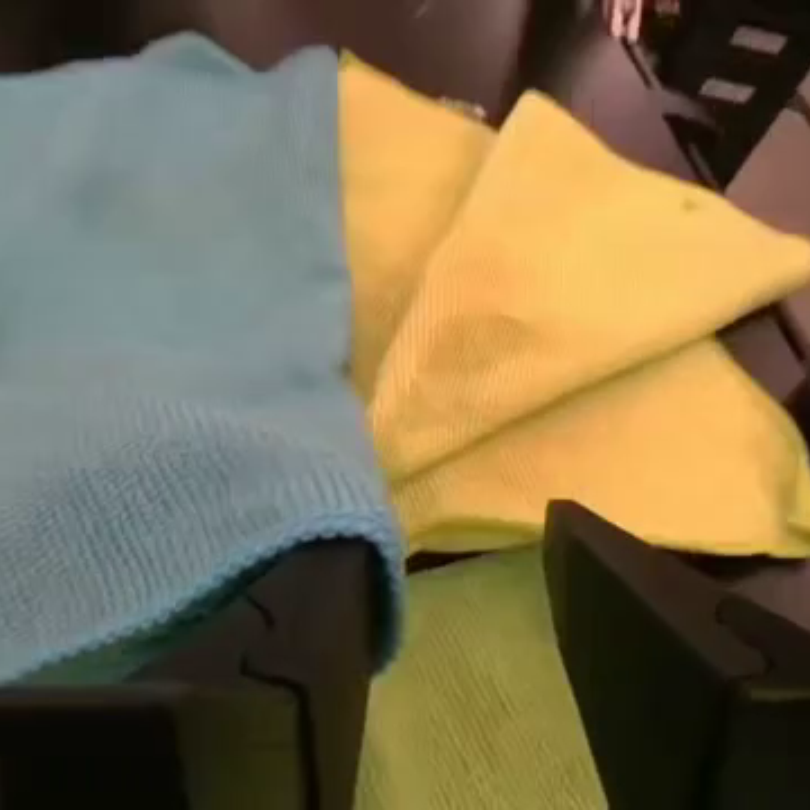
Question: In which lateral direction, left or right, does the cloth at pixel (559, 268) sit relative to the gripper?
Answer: Right, that's it.

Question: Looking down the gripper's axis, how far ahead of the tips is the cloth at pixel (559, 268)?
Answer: I'd say 0.17 metres.

